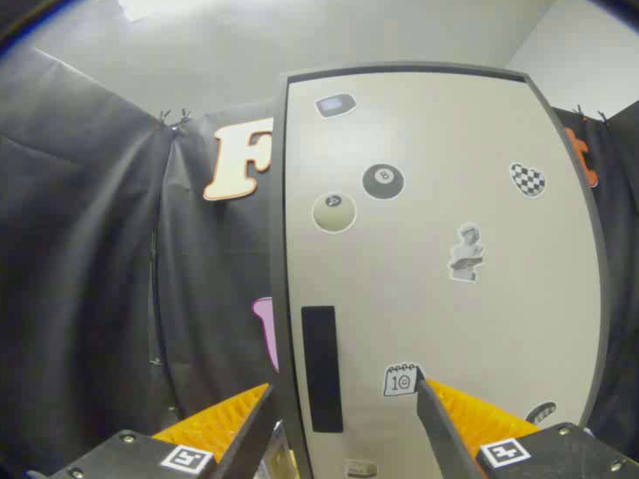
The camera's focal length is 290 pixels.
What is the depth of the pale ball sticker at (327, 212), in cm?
28.3
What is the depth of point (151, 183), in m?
0.677
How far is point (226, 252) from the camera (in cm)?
69.9
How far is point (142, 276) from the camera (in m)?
0.659
